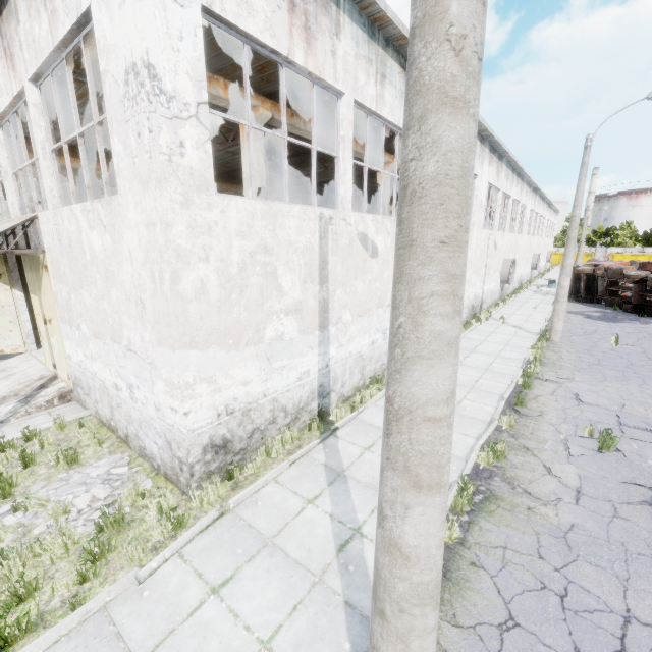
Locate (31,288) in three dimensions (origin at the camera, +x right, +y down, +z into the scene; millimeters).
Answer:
(-9499, -1198, 10500)

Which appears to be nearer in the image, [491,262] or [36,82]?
[36,82]

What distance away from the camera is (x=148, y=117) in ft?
14.7

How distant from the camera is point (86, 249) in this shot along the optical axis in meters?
6.83

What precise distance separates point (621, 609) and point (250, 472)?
598 centimetres

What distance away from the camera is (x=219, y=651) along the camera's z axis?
149 inches

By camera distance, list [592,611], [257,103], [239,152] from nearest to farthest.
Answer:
[592,611] < [257,103] < [239,152]

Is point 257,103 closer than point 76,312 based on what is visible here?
No

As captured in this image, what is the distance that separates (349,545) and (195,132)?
22.4 ft

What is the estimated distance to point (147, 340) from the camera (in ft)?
19.2

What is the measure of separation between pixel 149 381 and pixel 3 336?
1131 centimetres

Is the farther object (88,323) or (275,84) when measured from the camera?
(275,84)

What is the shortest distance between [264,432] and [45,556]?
383 centimetres

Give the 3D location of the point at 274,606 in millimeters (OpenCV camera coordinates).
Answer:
(-671, 3662, 4254)

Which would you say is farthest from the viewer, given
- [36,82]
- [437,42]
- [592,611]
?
[36,82]

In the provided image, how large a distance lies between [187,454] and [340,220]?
6.20m

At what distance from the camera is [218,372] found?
19.7 feet

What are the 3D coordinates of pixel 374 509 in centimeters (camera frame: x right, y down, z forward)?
(86, 327, 580)

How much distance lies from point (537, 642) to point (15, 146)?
15285 mm

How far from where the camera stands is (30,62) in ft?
22.1

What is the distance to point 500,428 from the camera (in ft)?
27.4

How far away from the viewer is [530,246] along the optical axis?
36.2m

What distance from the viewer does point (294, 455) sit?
23.2ft
